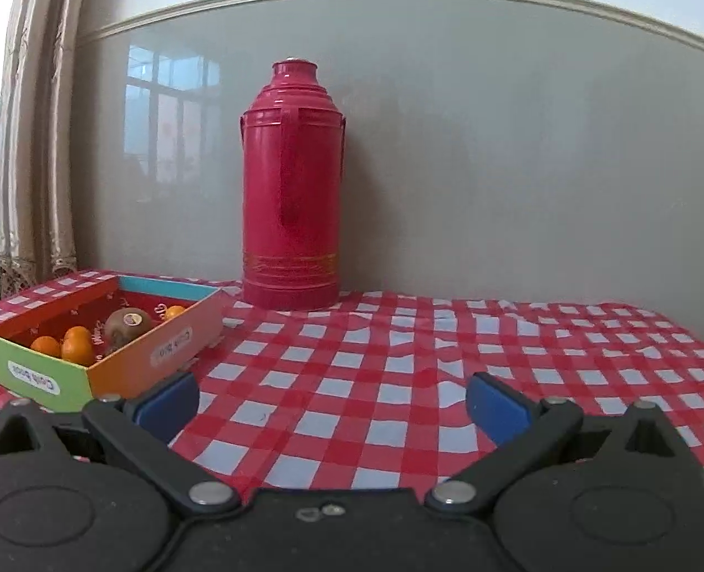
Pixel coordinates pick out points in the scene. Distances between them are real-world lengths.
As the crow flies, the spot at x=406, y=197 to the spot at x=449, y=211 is 75 millimeters.
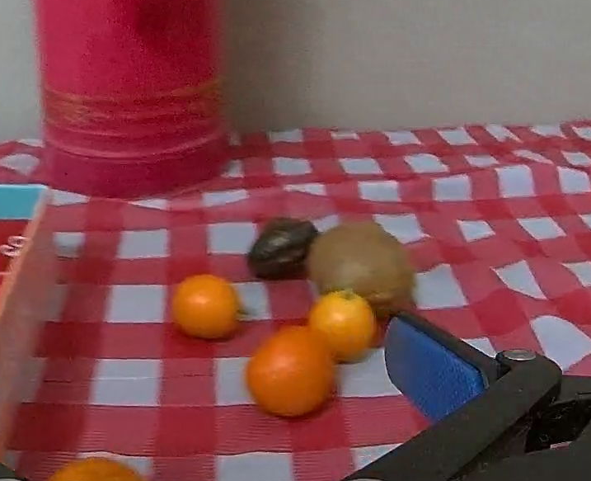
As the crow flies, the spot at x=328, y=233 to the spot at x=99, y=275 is 135 millimeters.
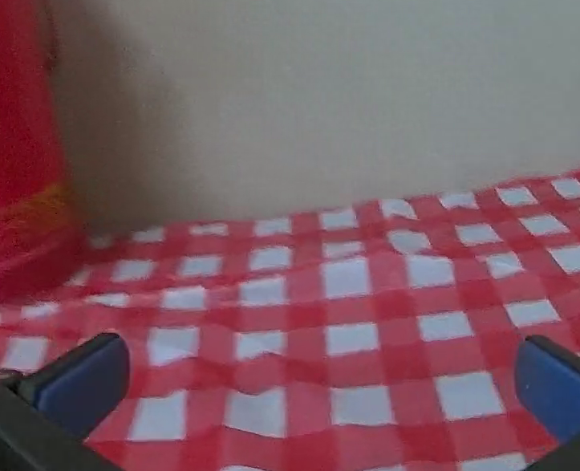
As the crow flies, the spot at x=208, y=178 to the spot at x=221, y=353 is 235 millimeters.
